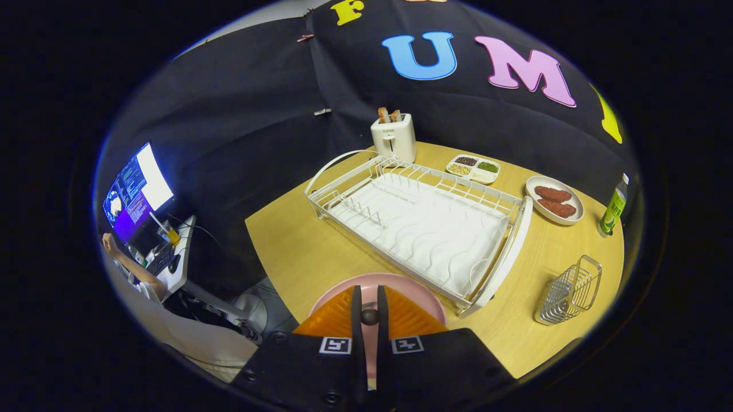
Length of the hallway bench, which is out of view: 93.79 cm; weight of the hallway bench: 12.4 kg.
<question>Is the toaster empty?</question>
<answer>No, it holds bread.</answer>
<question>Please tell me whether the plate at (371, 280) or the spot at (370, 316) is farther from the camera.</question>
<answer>The plate</answer>
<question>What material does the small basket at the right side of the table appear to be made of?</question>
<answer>The small basket appears to be made of metal wire.</answer>
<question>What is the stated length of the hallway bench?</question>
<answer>93.79 cm</answer>
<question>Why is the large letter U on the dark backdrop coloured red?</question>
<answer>The letter U is not red; it is blue.</answer>
